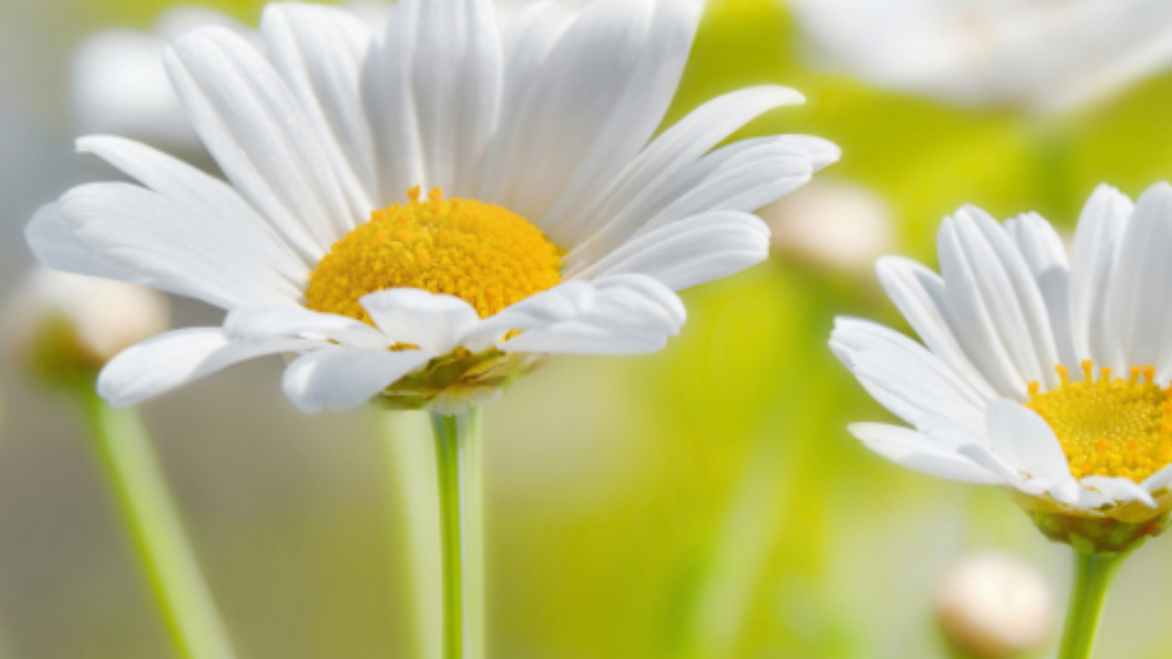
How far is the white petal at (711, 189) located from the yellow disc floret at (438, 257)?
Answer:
roughly 0.016 m
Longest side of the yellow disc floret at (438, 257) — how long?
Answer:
roughly 0.014 m
